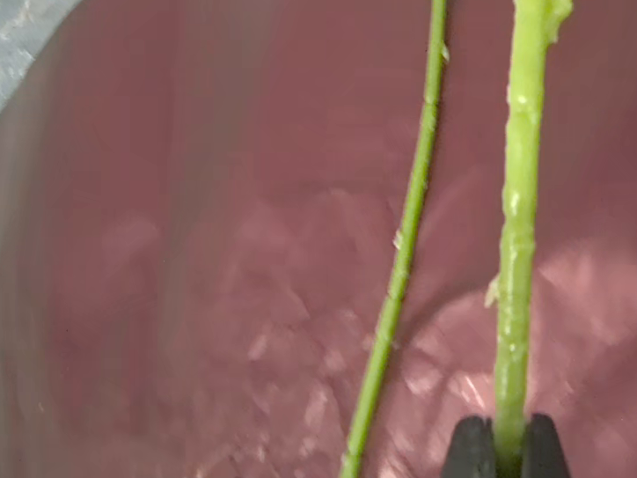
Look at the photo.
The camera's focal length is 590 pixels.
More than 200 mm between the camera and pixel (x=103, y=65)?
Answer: Yes
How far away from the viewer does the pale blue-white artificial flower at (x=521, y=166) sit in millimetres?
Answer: About 79 mm
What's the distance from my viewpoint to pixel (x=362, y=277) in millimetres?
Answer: About 233 mm
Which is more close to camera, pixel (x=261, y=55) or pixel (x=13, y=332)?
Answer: Pixel (x=261, y=55)
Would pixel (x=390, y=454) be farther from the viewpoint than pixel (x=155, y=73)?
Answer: No
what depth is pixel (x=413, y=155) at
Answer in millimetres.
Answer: About 224 mm
